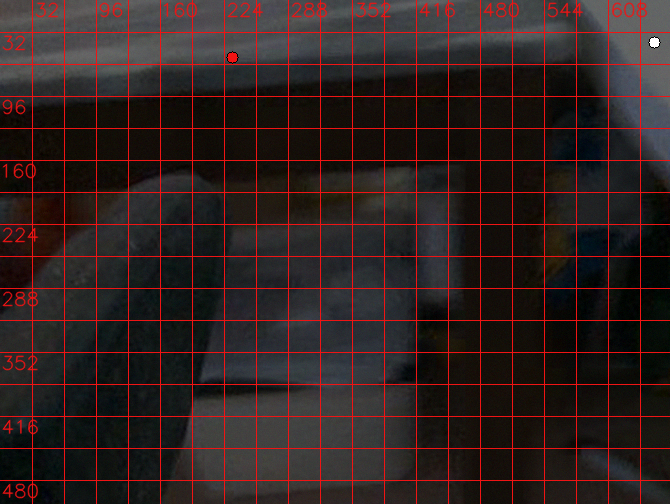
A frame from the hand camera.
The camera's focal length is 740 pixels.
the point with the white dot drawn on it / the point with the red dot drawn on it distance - 23.9 centimeters
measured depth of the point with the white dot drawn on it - 38.7 centimeters
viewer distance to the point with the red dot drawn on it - 41.5 centimeters
